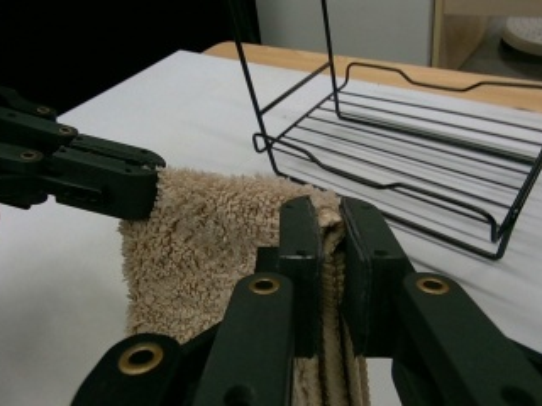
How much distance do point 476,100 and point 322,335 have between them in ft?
1.33

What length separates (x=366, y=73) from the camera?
495 millimetres

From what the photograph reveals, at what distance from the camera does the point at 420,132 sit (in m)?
0.34

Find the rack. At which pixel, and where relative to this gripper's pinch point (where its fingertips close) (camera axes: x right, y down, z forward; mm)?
(432, 153), offset (129, -51, 208)

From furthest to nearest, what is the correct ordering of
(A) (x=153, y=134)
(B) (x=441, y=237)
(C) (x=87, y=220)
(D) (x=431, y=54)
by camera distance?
1. (D) (x=431, y=54)
2. (A) (x=153, y=134)
3. (C) (x=87, y=220)
4. (B) (x=441, y=237)

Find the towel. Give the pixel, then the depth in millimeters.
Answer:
(207, 246), 138 millimeters

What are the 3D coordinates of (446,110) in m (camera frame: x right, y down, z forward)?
(0.177, -0.093, 0.361)

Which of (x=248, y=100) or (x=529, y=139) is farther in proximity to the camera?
(x=248, y=100)

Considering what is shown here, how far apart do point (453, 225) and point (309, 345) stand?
0.733 ft

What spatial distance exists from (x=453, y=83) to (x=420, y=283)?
1.440 ft

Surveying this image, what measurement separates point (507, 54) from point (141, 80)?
66.68 inches

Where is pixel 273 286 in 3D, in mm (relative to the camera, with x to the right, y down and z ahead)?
(1, 15, 67)

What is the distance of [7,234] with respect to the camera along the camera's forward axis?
0.38 metres

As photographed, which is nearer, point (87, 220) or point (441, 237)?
point (441, 237)

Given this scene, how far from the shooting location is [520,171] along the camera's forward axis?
0.919 ft

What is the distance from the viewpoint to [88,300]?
0.29 metres

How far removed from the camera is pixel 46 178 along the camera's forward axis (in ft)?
0.48

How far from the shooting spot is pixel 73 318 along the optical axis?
27.8 cm

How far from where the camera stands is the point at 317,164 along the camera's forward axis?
0.35m
